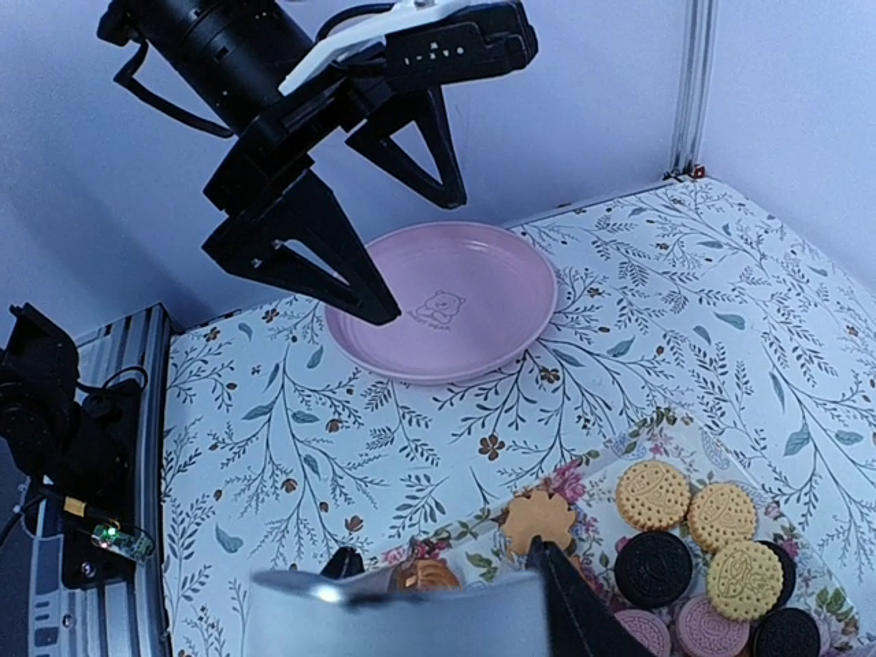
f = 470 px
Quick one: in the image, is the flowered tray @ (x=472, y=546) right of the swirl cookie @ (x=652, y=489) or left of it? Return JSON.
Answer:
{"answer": "left"}
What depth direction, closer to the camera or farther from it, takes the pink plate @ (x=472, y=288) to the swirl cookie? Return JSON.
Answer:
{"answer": "closer"}
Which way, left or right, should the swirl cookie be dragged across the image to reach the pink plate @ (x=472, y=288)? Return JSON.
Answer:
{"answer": "left"}
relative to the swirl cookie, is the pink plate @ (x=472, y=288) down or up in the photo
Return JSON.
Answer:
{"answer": "up"}
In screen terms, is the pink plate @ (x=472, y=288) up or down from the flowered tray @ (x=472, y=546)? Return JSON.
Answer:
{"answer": "up"}
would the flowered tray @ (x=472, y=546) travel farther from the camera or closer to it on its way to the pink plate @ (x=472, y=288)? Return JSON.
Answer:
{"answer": "farther"}
